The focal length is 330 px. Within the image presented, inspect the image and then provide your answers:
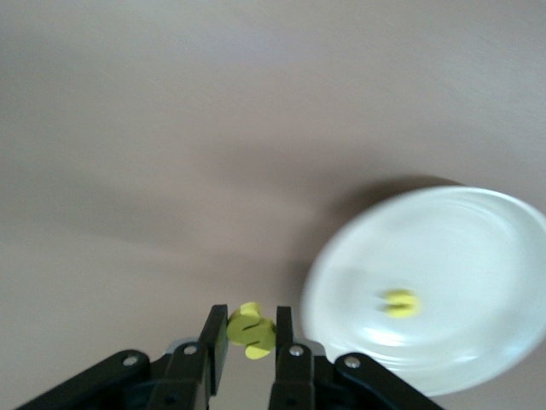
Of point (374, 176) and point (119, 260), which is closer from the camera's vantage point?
point (374, 176)

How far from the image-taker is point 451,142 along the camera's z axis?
0.232 m

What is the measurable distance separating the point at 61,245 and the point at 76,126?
9.8cm

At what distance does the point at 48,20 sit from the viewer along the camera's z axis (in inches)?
7.99

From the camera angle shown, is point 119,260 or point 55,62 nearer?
point 55,62

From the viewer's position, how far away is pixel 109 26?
0.670 ft

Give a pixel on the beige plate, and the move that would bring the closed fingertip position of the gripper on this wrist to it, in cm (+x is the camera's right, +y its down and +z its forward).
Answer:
(478, 256), offset (17.3, -2.0, 9.8)

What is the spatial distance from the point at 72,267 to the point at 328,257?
0.682ft

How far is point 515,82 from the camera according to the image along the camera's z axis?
21.8cm

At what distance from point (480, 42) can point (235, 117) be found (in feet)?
0.542

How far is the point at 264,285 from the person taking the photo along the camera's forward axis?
276mm

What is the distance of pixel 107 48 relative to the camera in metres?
0.209

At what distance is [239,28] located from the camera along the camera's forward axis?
0.673ft

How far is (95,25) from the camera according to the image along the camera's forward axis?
0.204 m

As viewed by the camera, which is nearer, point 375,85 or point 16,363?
point 375,85

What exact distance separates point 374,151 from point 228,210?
11.6 centimetres

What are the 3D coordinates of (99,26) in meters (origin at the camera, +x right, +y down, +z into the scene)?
(-0.110, -0.113, 0.204)

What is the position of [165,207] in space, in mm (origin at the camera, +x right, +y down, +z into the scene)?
(-83, 1, 250)
